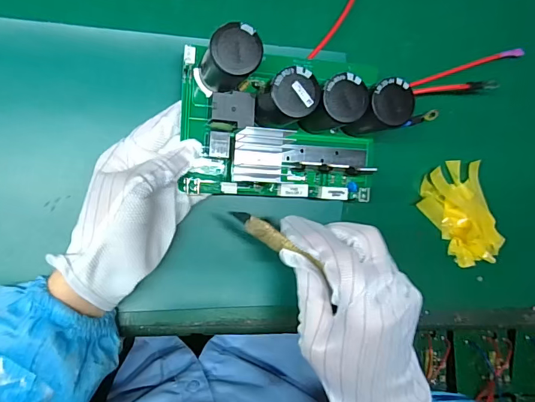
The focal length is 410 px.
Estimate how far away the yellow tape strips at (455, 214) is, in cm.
36.4
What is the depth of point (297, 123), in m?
0.265
